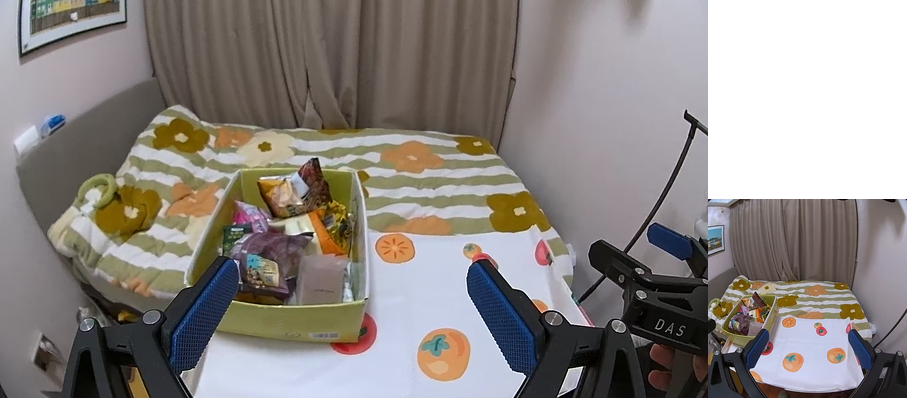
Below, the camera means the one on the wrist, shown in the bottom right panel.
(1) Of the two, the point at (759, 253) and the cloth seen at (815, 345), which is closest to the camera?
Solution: the cloth seen at (815, 345)
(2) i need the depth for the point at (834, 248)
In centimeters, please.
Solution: 125 cm
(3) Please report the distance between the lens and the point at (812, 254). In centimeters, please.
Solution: 129 cm
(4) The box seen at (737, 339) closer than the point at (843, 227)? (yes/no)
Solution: yes
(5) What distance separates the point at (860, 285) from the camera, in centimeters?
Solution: 117 cm
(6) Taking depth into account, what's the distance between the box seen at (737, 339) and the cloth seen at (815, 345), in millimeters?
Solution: 369 mm
